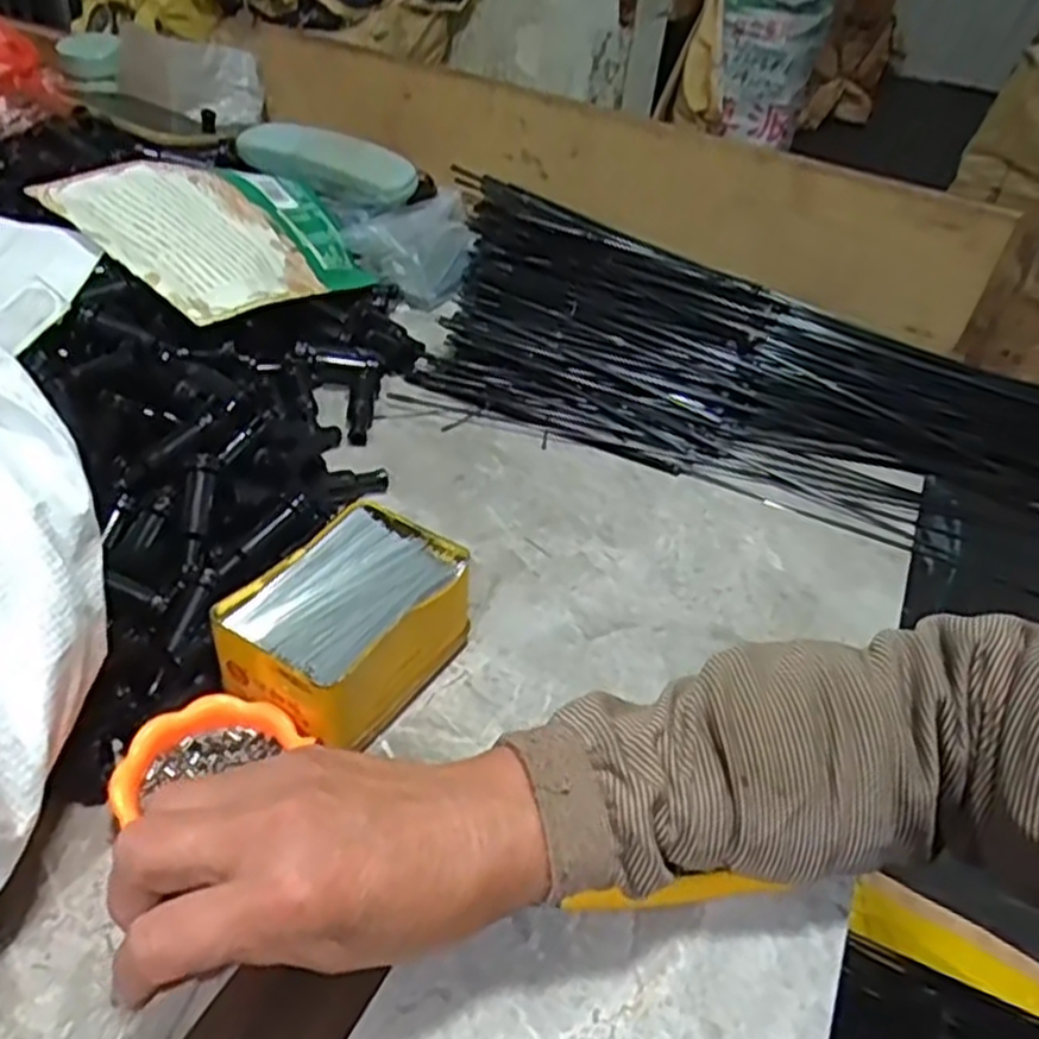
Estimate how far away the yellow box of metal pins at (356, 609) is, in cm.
42.8
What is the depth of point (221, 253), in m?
0.638
